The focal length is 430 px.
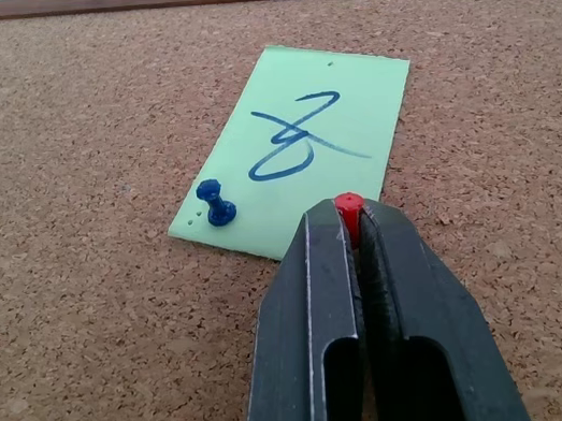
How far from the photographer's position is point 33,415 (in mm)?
98

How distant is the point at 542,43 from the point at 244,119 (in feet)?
0.34

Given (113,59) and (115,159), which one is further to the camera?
(113,59)

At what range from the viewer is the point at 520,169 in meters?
0.11

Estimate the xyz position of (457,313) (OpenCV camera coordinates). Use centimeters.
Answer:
(2.7, 1.5, 6.3)

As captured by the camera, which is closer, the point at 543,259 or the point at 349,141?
the point at 543,259

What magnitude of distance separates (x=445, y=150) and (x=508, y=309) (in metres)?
0.05

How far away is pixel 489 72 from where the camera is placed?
0.13 metres

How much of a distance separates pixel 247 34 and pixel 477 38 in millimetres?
88

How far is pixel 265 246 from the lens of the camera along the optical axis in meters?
0.11

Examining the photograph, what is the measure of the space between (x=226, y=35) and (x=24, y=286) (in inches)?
4.70

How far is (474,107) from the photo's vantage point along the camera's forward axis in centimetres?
12.4

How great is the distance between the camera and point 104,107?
0.16m

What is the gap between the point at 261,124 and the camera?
0.14 meters

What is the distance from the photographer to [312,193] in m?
0.12

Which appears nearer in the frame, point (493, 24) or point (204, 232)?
point (204, 232)

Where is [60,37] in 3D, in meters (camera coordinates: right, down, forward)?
(-0.107, -0.085, 0.205)
